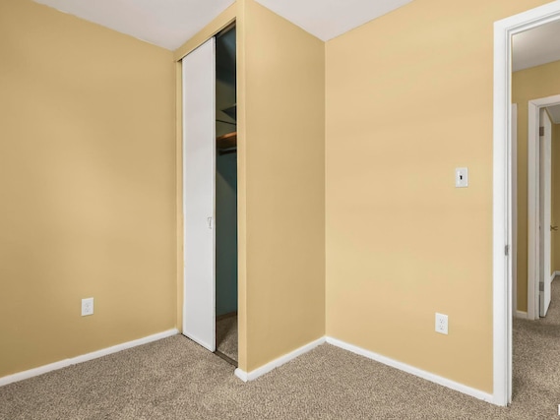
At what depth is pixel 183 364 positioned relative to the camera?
7.16ft

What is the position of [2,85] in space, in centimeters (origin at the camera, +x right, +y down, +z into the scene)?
(-166, -75, 196)

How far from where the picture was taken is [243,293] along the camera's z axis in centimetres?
202

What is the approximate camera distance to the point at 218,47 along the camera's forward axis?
2.69 m

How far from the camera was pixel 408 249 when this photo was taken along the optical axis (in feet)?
6.77

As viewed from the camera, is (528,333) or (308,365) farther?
(528,333)

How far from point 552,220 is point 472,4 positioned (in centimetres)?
462

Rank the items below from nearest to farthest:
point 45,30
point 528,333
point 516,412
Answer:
point 516,412 < point 45,30 < point 528,333

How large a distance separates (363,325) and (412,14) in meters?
2.13

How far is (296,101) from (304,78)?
211 millimetres

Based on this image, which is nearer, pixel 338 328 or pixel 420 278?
pixel 420 278

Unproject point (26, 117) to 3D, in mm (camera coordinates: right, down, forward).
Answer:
(-1585, -579, 2047)

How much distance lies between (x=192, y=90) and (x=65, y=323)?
1910 millimetres

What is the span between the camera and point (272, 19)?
6.98 ft

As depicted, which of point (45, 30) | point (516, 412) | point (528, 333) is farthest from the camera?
point (528, 333)

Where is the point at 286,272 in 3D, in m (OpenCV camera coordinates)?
(0.05, 0.45, 2.25)

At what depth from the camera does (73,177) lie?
223cm

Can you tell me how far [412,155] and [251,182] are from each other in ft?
3.48

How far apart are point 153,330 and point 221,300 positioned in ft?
2.35

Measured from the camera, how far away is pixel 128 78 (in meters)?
2.46

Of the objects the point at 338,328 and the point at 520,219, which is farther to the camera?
the point at 520,219

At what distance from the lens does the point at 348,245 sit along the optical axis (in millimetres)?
2400

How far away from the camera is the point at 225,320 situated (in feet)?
10.2
